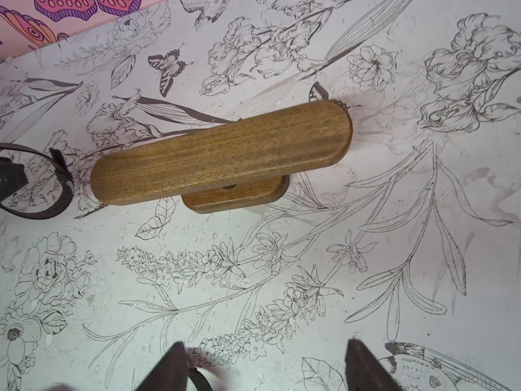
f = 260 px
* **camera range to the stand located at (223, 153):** 22.8 centimeters
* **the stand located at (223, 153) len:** 24.3 centimeters
